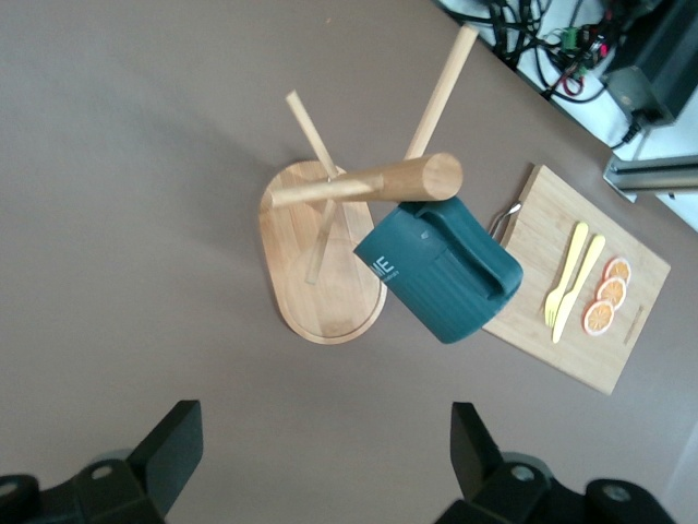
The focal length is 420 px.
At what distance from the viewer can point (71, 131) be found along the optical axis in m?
0.405

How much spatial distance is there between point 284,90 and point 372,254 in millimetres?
272

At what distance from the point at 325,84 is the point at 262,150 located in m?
0.106

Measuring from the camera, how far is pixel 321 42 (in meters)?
0.475

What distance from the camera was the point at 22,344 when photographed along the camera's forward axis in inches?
16.26

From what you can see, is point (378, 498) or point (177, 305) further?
point (378, 498)

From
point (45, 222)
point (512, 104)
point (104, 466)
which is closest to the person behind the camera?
point (104, 466)

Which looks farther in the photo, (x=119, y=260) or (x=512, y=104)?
(x=512, y=104)

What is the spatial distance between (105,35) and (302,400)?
17.43 inches

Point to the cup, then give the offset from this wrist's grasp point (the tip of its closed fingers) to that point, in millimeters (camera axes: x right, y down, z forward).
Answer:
(437, 273), offset (66, -58, 113)

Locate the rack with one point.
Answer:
(326, 257)

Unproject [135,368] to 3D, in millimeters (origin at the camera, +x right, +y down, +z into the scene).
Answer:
(-233, 109, 452)

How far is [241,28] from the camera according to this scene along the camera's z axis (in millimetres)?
445

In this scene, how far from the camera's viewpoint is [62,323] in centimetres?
42.3

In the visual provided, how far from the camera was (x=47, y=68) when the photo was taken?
1.286ft

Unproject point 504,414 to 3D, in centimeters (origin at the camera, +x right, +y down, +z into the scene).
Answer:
(23.1, 22.4, 63.9)

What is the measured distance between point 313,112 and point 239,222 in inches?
5.94

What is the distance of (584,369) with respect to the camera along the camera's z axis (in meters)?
0.665

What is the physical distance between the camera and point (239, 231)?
471mm
